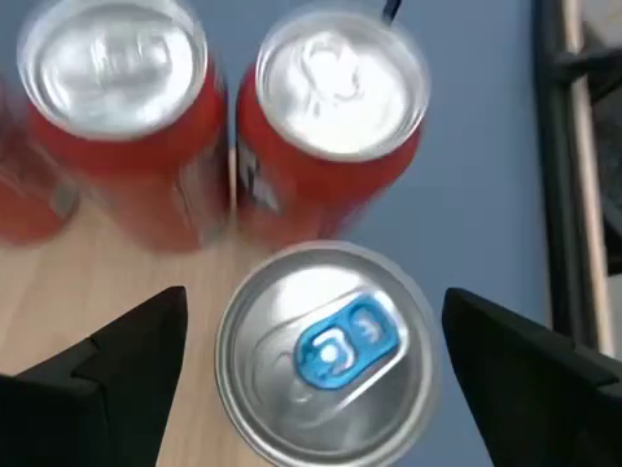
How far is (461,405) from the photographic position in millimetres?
270

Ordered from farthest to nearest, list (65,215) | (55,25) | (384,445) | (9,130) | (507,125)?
(507,125) > (65,215) > (9,130) > (55,25) > (384,445)

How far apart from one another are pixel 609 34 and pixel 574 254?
69.49 inches

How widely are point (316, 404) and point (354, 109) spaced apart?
0.085 m

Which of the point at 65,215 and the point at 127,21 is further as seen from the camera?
the point at 65,215

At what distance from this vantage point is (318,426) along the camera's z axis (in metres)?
0.100

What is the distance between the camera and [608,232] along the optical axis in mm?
677

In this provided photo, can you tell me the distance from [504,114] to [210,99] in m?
0.282

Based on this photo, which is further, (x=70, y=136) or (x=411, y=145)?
(x=411, y=145)

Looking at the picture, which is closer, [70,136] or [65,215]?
[70,136]

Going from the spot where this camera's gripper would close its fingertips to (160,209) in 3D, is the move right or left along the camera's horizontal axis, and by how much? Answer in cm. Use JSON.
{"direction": "left", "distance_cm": 6.1}

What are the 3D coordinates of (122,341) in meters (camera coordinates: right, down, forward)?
(-0.033, 0.019, 0.071)

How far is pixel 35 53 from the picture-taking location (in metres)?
0.118

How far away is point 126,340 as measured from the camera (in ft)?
0.234

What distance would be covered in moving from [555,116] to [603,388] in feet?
1.087

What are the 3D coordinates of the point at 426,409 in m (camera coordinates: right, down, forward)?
(0.028, 0.043, 0.104)

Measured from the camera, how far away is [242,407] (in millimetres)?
98

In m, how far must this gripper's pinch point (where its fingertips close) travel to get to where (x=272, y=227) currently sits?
0.076

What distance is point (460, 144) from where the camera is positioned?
12.80 inches

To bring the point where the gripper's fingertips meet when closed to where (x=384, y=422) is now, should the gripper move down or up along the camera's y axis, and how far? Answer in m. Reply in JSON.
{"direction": "down", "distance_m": 0.027}

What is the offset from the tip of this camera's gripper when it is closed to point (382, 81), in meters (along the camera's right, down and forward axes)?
(0.020, -0.067, 0.026)

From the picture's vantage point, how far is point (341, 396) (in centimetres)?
10.2

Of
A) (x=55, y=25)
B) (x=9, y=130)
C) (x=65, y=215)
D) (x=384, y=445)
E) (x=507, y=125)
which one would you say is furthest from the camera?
(x=507, y=125)

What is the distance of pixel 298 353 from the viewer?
0.332 ft

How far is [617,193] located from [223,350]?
2.530 feet

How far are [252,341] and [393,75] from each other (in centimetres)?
9.4

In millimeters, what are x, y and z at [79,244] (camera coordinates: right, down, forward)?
(-125, 6, 217)
